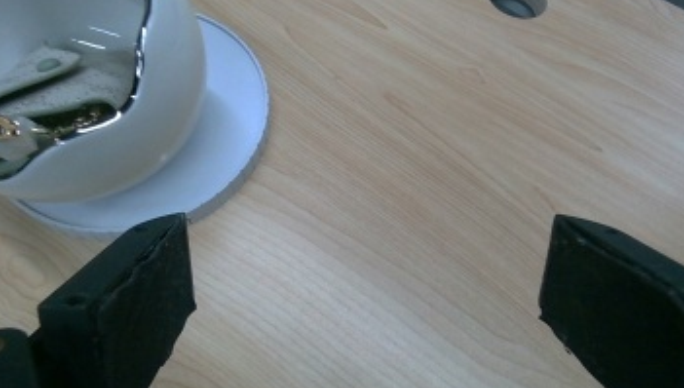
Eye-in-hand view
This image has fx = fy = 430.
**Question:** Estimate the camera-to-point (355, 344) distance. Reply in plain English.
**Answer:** 9 inches, roughly.

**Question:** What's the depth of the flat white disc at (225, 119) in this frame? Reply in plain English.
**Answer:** Its depth is about 10 inches.

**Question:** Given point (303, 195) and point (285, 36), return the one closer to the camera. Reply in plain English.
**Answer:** I'd say point (303, 195).

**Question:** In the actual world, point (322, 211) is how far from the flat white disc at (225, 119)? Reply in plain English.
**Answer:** It comes to 3 inches.

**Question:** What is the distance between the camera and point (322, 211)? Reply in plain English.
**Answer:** That's 10 inches.

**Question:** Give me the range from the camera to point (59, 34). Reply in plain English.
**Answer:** Maybe 9 inches.

